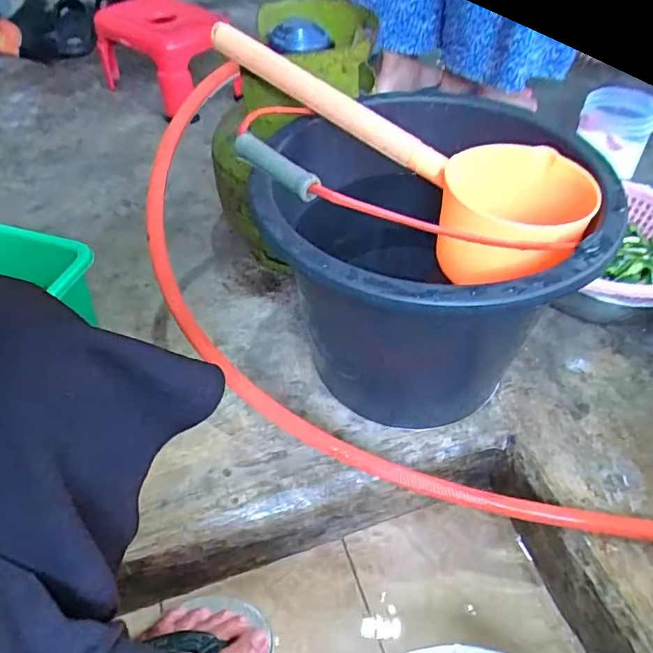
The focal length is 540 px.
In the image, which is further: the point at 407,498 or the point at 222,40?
the point at 407,498

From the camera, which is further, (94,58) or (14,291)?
(94,58)

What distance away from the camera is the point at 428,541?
1.964 ft

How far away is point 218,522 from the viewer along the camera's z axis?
53.1 cm

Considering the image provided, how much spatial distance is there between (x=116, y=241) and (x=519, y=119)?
586 mm

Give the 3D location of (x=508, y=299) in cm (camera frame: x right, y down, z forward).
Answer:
(12.8, -1.9, 37.9)

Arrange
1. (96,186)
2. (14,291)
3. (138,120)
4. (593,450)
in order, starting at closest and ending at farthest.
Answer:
(14,291) < (593,450) < (96,186) < (138,120)

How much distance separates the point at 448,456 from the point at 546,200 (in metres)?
0.281

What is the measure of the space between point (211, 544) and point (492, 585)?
0.973 feet

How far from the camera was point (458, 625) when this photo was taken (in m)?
0.545

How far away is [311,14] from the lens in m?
0.623

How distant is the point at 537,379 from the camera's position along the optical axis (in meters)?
0.631

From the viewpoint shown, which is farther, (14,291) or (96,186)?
(96,186)

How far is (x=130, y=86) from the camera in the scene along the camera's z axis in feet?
3.692

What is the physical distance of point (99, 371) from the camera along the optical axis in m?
0.274

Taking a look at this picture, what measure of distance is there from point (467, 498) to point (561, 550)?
0.103 meters

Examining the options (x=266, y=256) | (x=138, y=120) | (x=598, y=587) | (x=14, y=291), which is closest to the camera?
(x=14, y=291)

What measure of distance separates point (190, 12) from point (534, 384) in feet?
2.959

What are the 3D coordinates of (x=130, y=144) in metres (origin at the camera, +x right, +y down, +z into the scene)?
(-0.363, -0.337, 0.998)

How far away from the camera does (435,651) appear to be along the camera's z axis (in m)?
0.466

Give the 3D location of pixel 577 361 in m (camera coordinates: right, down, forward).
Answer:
(0.301, 0.042, 0.648)

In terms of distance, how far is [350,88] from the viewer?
0.564 metres

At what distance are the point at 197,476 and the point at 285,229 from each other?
28.5cm
